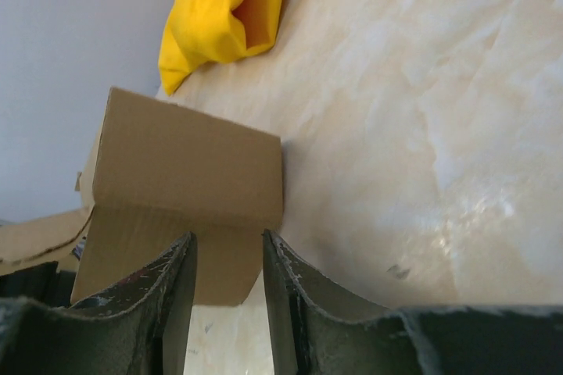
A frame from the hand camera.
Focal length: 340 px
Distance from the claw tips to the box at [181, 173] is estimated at 34 mm.
